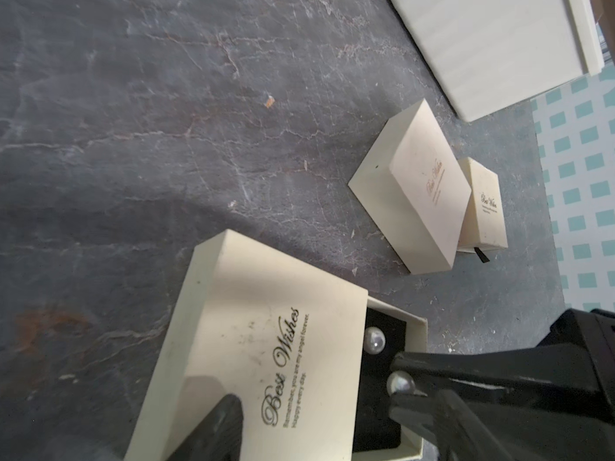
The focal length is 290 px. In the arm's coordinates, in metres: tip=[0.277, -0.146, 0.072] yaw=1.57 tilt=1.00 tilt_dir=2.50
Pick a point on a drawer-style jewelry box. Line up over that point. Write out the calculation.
Drawer-style jewelry box: at (275, 354)
Going straight down, the gripper lands at: (289, 399)
Error right in the picture ≈ -0.008 m
Error up in the picture ≈ 0.016 m
Picture right, in the arm's axes = (cos(yaw), sin(yaw)) = (cos(1.57), sin(1.57)) = (0.001, 1.000)
Picture up, in the arm's axes = (-sin(yaw), cos(yaw)) = (-1.000, 0.001)
Move = error right · picture right + error up · picture up = -0.008 · (0.001, 1.000) + 0.016 · (-1.000, 0.001) = (-0.016, -0.008) m
Goal = tip + move = (0.277, -0.146) + (-0.016, -0.008) = (0.261, -0.154) m
Distance to move = √((-0.016)² + (-0.008)²) = 0.018 m
Already lined up (within 0.02 m)? 0.018 < 0.02, so yes
